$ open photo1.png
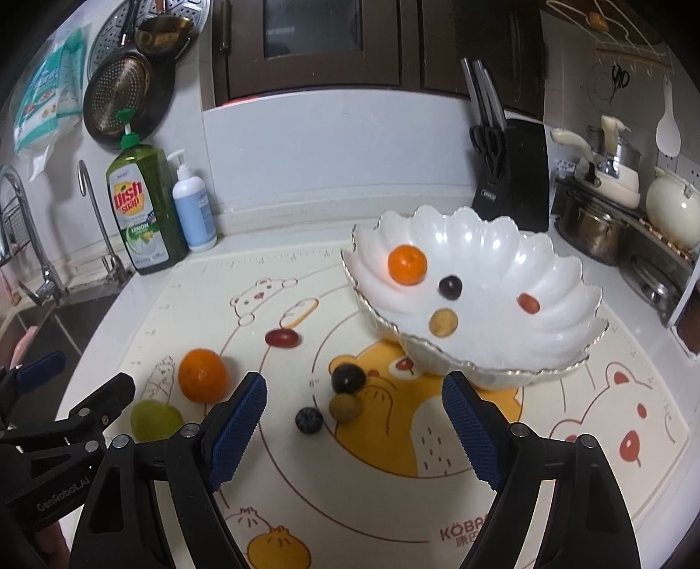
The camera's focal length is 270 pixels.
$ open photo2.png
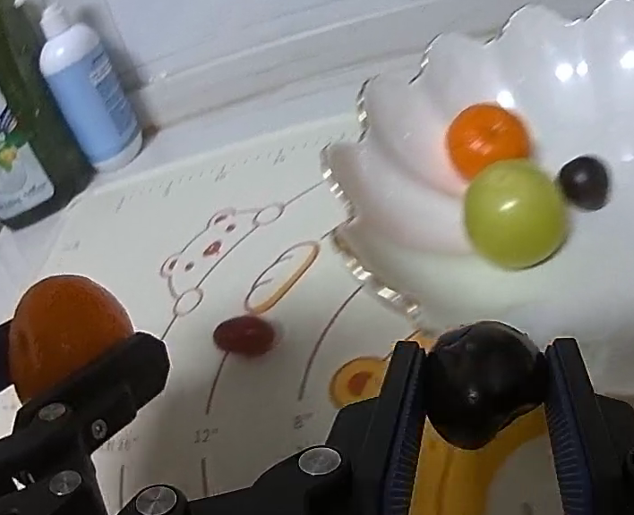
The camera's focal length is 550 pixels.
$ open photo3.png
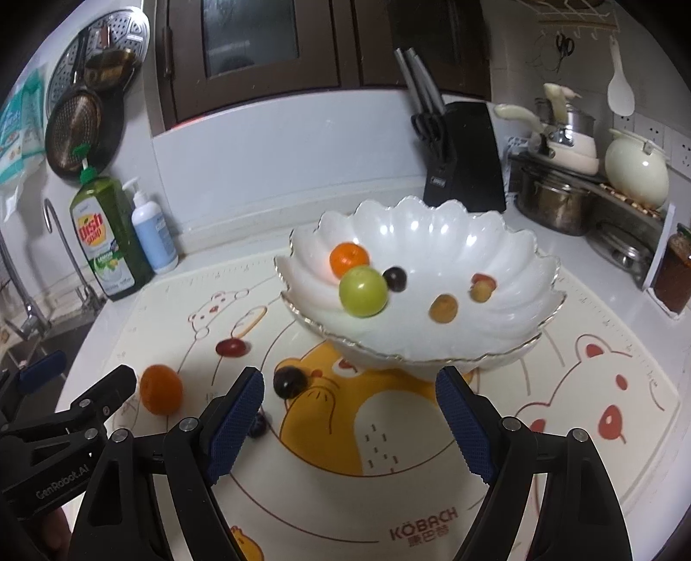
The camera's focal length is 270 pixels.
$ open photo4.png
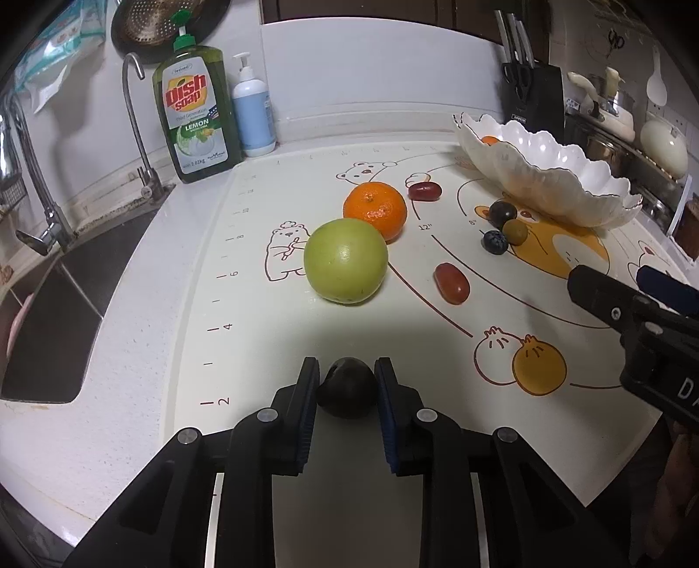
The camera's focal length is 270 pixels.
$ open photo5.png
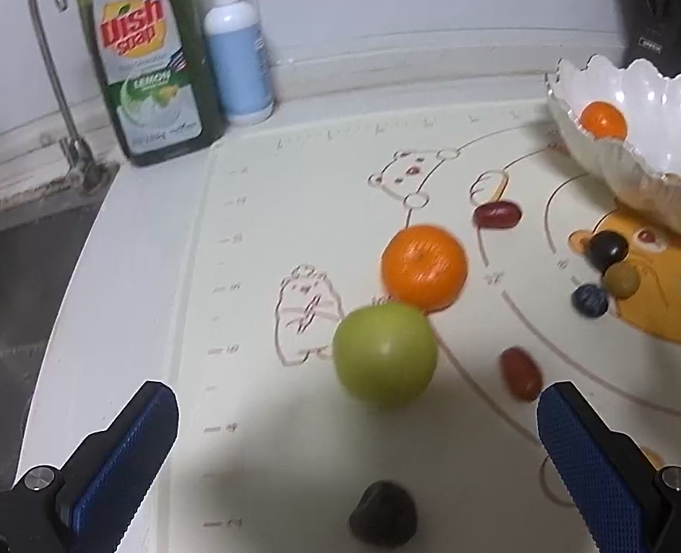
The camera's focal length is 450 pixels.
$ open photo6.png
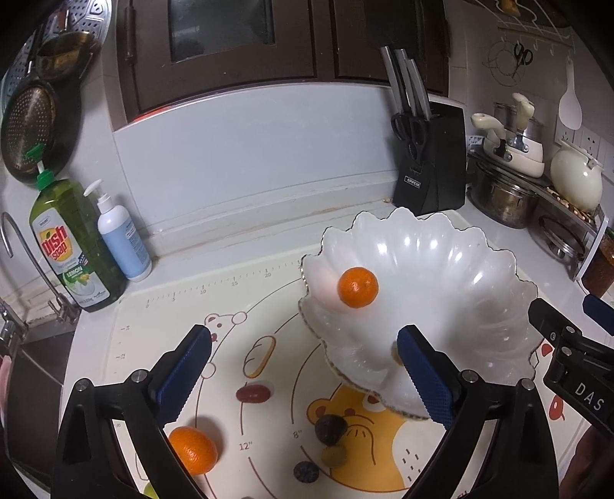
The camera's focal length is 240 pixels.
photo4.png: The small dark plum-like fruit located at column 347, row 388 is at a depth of 10.1 centimetres.
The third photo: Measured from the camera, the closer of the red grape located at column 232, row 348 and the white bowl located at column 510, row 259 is the red grape.
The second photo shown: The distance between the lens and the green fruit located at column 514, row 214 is 22.4 centimetres.
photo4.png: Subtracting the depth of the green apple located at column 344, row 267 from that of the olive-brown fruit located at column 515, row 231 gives 5.3 centimetres.
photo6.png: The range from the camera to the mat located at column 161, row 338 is 25.9 centimetres.
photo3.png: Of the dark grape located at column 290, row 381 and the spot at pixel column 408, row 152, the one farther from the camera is the spot at pixel column 408, row 152.
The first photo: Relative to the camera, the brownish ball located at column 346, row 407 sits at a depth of 18.8 centimetres.
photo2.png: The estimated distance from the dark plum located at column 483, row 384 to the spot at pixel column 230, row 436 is 17.1 centimetres.
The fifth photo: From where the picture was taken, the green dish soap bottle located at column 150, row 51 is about 34.7 centimetres away.
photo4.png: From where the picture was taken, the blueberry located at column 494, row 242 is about 18.5 centimetres away.
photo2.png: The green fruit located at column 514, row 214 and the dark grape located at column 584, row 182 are 5.3 centimetres apart.
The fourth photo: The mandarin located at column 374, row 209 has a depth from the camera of 17.9 centimetres.
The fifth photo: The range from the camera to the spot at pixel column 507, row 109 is 43.9 centimetres.
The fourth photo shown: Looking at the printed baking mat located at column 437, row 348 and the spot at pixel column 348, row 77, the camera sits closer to the printed baking mat located at column 437, row 348.
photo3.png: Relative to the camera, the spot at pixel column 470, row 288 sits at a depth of 28.6 centimetres.
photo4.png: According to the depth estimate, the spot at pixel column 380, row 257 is 14.3 centimetres from the camera.
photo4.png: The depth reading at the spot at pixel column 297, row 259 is 19.8 centimetres.
